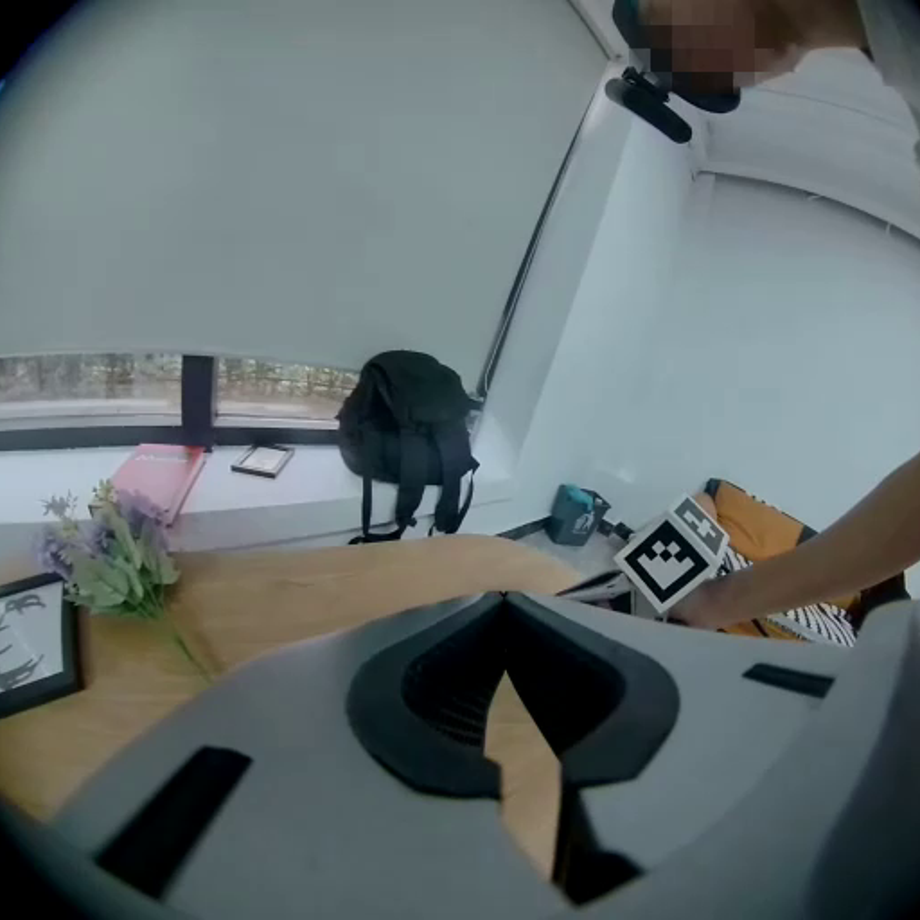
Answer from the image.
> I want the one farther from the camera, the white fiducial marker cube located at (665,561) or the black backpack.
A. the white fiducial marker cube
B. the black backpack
B. the black backpack
